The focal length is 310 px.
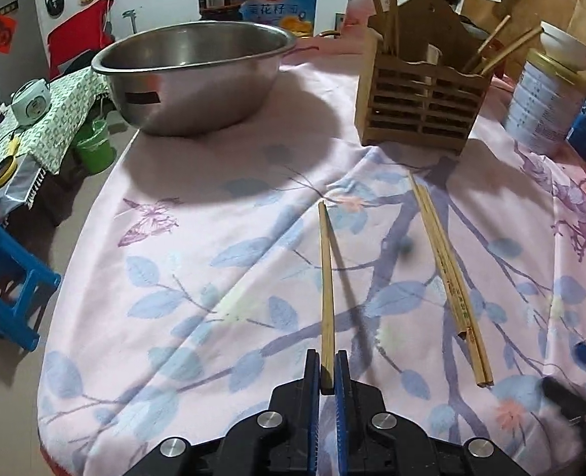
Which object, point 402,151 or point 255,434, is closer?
point 255,434

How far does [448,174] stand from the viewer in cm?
33.5

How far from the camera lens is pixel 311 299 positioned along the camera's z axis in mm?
229

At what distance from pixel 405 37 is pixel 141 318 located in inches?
15.48

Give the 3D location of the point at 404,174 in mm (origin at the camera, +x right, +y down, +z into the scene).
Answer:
(122, -73, 329)

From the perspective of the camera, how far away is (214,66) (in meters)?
0.271

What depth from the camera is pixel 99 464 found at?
138mm

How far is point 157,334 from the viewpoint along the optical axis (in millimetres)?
208

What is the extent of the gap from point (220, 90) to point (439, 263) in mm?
286

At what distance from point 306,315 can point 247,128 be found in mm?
265

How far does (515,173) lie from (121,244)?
19.27 inches

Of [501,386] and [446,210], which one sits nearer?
[501,386]

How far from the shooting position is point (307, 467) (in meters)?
0.060

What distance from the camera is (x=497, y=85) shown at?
51.4 cm

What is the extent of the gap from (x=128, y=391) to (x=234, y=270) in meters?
0.125

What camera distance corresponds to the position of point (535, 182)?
0.348m

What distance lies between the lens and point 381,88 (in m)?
0.307

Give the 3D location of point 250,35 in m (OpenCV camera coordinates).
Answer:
(-0.076, -0.330, 0.425)

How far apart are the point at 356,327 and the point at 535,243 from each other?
0.240 meters

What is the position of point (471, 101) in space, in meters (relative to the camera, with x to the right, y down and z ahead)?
(0.205, -0.173, 0.304)

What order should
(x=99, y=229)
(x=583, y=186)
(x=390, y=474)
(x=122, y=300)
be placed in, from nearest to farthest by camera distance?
(x=390, y=474), (x=122, y=300), (x=99, y=229), (x=583, y=186)

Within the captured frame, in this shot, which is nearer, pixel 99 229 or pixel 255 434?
pixel 255 434

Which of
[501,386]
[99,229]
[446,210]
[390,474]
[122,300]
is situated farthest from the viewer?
[446,210]
